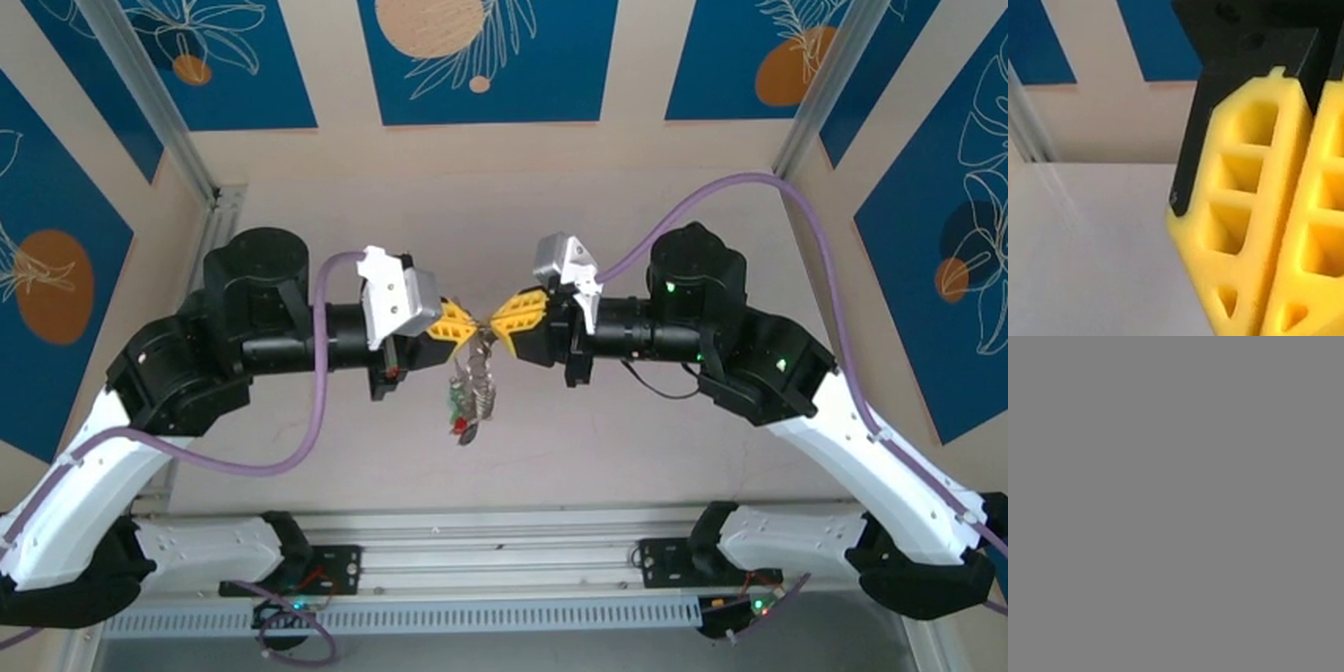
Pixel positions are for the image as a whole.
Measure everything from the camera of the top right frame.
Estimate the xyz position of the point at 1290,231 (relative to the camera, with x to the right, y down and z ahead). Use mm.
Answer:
(23, 12, 114)

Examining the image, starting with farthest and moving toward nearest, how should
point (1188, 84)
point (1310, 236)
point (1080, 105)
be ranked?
point (1080, 105)
point (1188, 84)
point (1310, 236)

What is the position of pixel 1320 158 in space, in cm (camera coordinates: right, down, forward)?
(2.9, -0.2, 11.5)

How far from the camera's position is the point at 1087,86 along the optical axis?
94.2cm

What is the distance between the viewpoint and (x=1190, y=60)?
2.760 feet

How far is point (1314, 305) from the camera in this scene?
107mm

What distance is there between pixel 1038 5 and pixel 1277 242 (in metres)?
0.817

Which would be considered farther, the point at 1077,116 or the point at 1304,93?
the point at 1077,116

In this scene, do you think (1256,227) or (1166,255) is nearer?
(1256,227)

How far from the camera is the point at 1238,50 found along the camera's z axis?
139mm

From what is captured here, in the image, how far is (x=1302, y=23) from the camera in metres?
0.136

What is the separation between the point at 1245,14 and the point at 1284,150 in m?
0.040

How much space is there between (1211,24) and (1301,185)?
0.055m

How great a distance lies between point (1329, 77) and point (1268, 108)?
1.5cm

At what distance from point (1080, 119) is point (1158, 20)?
24.5 cm

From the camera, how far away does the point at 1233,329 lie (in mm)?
115

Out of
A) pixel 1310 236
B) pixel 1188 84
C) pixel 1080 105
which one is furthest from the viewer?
pixel 1080 105

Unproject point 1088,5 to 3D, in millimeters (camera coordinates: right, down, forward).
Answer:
(-112, -216, 844)

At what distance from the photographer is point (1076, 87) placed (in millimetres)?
949

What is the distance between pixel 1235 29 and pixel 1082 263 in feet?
2.296

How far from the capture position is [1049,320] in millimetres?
753

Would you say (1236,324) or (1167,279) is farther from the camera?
(1167,279)

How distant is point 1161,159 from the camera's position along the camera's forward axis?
38.71 inches
